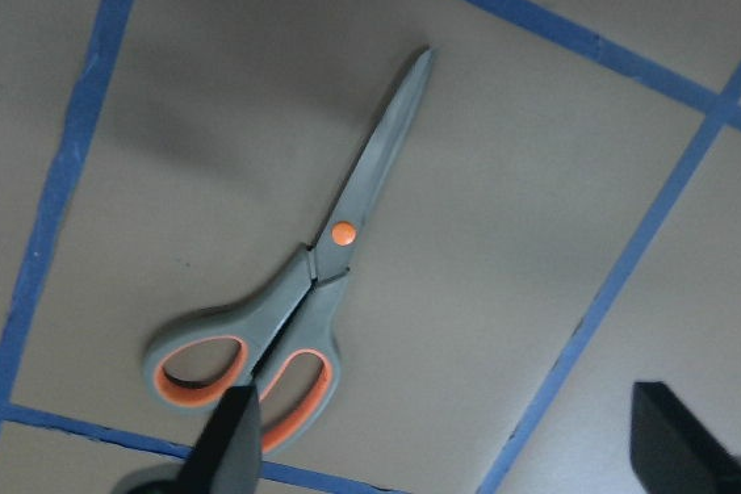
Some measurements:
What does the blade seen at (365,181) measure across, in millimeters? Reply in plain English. The width of the blade seen at (365,181) is 13 mm.
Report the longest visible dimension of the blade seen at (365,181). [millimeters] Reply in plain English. The real-world length of the blade seen at (365,181) comes to approximately 102 mm.
